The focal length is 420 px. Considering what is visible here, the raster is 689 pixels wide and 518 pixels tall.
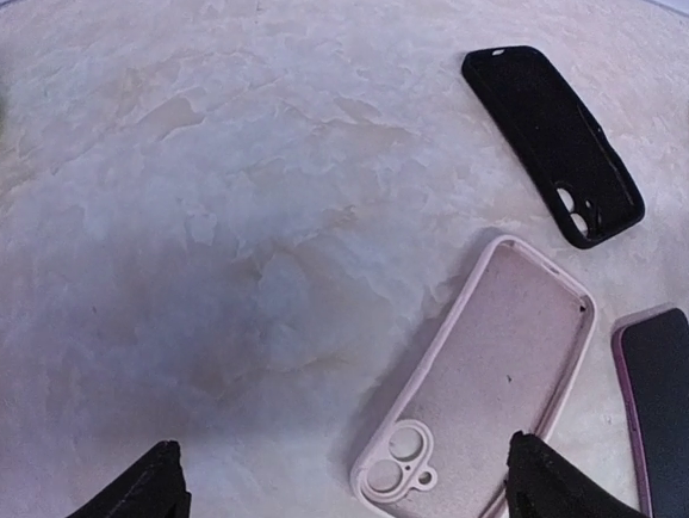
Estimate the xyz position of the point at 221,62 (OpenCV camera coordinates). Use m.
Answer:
(-0.080, -0.127, 0.246)

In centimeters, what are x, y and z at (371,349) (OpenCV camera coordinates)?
(1.3, 4.2, 19.5)

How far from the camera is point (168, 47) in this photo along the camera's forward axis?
0.25 metres

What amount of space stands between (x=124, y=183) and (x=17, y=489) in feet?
0.59

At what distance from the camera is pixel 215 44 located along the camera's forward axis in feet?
0.82

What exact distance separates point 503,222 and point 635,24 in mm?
342

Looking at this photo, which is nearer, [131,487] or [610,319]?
[131,487]

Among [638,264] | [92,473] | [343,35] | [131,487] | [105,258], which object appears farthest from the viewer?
[343,35]

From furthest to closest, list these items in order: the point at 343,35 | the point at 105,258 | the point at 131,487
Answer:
the point at 343,35
the point at 105,258
the point at 131,487

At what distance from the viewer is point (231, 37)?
0.26 m

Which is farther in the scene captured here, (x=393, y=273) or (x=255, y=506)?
(x=393, y=273)

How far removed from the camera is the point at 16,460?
0.15 metres

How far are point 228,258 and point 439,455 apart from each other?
139 millimetres

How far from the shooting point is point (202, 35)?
0.25 metres

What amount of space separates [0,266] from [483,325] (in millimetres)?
271

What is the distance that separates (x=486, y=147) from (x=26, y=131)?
0.30 m

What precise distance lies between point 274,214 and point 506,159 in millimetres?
142

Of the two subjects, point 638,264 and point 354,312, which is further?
point 638,264

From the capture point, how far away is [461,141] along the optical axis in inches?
9.46

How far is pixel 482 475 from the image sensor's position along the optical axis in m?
0.18

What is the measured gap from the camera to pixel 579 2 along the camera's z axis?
32.4cm

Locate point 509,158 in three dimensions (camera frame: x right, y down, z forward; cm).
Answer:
(10.1, -6.2, 24.0)

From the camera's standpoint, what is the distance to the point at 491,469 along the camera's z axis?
179 millimetres
